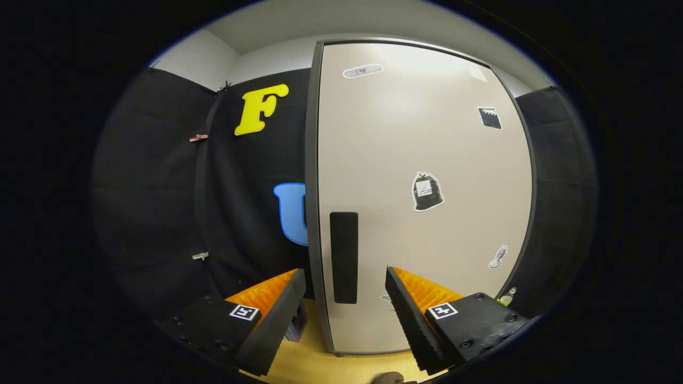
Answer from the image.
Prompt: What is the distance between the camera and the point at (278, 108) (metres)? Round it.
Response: 0.64m

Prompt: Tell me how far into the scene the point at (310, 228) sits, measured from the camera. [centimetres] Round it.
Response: 22cm

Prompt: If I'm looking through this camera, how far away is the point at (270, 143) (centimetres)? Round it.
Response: 65cm

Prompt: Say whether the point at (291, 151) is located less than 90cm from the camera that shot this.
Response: yes

